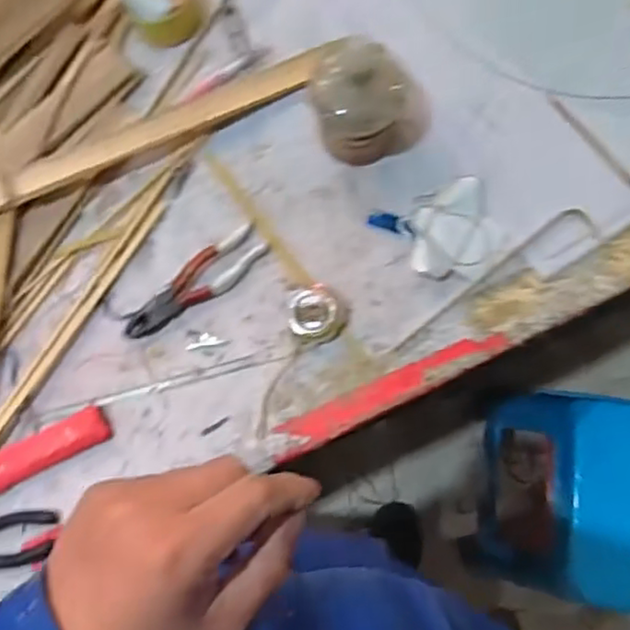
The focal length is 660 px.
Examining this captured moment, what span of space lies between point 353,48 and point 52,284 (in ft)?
1.346

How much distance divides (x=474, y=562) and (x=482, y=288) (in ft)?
2.746

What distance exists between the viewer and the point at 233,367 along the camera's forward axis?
2.295 ft

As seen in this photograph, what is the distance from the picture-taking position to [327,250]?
722mm

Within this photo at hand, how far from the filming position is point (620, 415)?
0.883 metres

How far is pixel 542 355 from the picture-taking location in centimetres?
146.9

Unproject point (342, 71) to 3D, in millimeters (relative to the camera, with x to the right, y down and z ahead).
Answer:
(27, -244, 661)

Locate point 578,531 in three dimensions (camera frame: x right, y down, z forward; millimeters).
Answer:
(350, 288, 878)

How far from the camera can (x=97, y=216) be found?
76.0 cm

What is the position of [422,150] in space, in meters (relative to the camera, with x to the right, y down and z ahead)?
(0.121, -0.185, 0.744)

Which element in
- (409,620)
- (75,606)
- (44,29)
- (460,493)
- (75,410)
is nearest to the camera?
(75,606)

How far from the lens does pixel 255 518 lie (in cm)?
28.4

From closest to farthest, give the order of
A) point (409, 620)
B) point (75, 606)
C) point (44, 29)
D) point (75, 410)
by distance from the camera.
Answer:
point (75, 606), point (409, 620), point (75, 410), point (44, 29)

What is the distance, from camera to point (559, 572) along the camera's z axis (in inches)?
35.51

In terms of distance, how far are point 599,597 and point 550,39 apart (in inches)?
27.77

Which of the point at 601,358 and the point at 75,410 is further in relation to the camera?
the point at 601,358

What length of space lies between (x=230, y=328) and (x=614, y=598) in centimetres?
61.8

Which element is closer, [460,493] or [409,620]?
[409,620]

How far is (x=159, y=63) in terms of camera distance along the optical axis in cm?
78.3

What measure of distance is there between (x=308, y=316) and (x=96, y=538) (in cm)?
40.8

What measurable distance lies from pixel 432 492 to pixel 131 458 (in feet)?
2.749

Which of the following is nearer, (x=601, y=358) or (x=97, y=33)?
(x=97, y=33)

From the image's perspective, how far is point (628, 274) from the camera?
27.00 inches
